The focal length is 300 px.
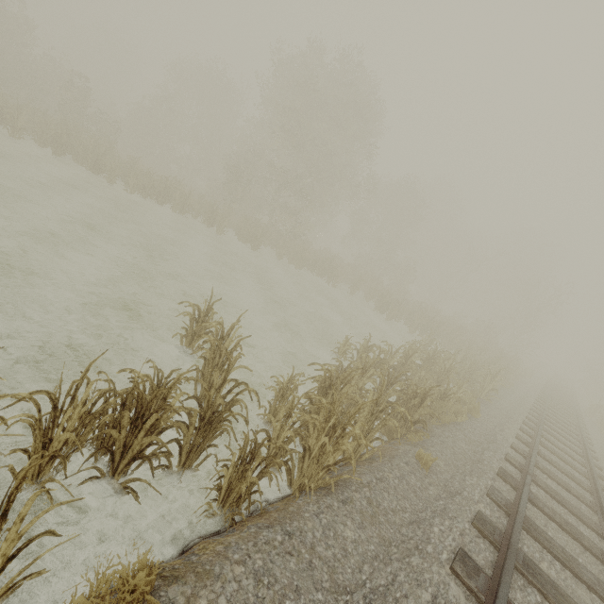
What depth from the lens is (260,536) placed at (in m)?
3.10

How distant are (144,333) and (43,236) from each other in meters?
4.99

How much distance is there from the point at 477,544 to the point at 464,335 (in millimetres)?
23230

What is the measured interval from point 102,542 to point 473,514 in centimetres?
515

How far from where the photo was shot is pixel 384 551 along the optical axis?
3.57m

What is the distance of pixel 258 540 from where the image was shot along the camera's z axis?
120 inches

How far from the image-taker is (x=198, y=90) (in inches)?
1247

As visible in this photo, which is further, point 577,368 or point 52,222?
point 577,368

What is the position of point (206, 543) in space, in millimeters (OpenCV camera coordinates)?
(-979, 2465, 3088)

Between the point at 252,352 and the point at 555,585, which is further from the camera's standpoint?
the point at 252,352

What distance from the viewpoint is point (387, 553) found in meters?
3.55

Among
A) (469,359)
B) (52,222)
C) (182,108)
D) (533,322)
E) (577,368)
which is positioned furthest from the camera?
(577,368)

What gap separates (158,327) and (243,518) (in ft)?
16.4

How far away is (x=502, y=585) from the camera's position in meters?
3.46

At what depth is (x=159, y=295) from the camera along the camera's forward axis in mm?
8805

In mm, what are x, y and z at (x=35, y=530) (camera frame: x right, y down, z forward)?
(-2686, 2306, 3043)

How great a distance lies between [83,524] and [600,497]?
10.9 meters

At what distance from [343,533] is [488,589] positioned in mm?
1822

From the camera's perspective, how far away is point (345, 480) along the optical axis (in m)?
4.44

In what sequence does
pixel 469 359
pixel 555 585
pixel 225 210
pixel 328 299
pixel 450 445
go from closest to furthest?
pixel 555 585
pixel 450 445
pixel 469 359
pixel 328 299
pixel 225 210

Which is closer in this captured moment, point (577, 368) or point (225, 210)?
point (225, 210)
